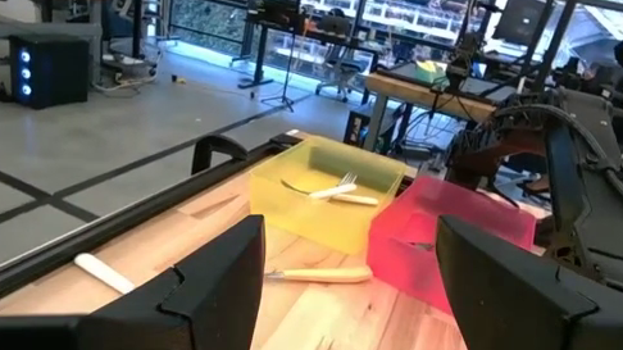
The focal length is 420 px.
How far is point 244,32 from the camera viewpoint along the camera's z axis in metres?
4.851

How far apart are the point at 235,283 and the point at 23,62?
3.336 m

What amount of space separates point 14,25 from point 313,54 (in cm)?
274.8

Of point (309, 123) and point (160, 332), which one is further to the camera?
point (309, 123)

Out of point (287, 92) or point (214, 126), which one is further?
point (287, 92)

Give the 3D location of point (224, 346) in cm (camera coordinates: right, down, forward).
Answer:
(-1.5, 3.1, 7.5)

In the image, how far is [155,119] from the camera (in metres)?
3.147

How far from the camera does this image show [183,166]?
2546mm

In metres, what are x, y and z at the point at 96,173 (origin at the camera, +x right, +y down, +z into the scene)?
(-1.164, -0.007, 2.241)

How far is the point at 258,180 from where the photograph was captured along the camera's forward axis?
0.573 metres

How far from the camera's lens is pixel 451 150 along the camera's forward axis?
27.41 inches

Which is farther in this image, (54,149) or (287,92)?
(287,92)

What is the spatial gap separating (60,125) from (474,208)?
9.275 ft

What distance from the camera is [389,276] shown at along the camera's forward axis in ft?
1.673

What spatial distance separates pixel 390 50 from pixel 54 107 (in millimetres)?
3040

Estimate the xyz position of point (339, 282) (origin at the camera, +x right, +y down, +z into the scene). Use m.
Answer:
(0.033, 0.128, 0.497)

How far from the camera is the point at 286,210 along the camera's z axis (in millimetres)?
571

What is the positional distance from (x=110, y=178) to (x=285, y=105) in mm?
2206

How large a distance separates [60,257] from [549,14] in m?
3.386

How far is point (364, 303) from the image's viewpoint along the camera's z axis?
1.551 ft

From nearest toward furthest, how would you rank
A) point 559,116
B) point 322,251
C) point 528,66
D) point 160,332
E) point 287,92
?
1. point 160,332
2. point 559,116
3. point 322,251
4. point 528,66
5. point 287,92

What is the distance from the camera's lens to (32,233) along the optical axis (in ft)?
5.577

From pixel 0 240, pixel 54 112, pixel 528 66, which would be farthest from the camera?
pixel 54 112
